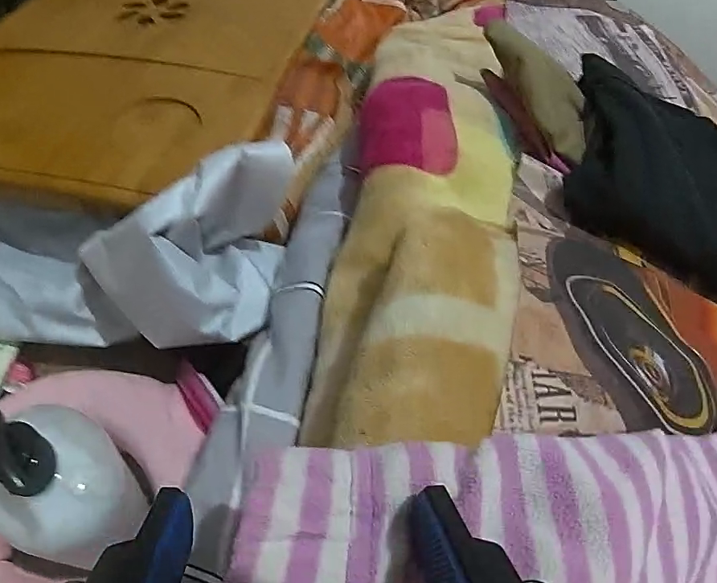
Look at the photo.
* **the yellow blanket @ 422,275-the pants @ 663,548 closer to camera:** pants
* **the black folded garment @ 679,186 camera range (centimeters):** 30.4
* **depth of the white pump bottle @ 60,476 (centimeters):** 15.9
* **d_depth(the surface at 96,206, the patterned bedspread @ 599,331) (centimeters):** 9.1
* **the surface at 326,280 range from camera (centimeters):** 27.1
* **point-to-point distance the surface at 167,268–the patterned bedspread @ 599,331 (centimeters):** 20.8
